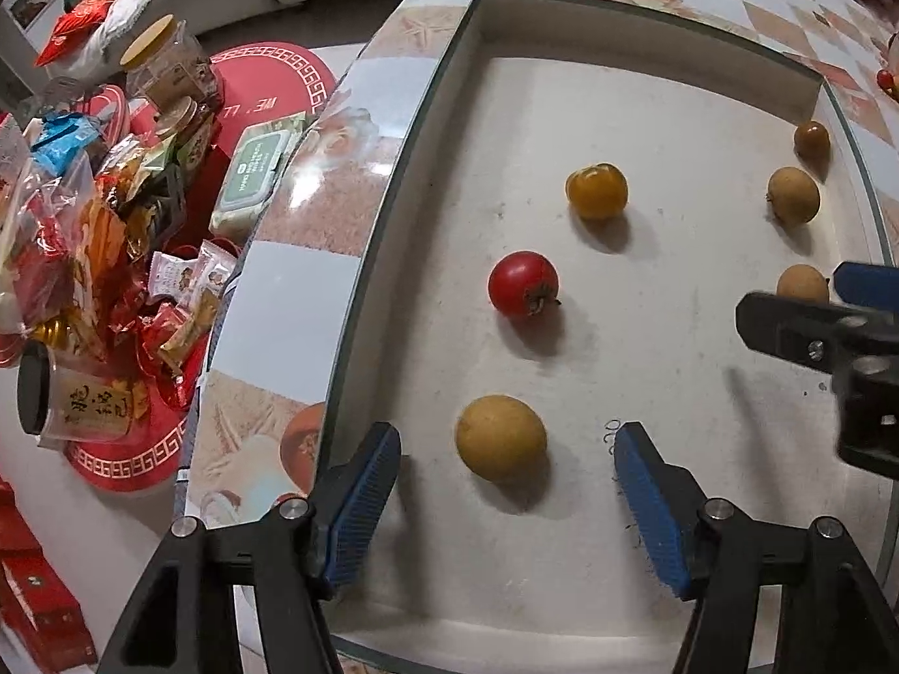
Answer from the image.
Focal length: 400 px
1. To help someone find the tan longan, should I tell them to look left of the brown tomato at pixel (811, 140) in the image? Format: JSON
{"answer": "yes"}
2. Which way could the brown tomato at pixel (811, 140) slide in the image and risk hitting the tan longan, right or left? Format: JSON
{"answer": "left"}
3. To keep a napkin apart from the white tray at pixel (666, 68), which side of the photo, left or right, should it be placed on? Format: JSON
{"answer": "left"}
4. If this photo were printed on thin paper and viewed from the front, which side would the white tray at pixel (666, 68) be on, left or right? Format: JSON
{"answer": "right"}
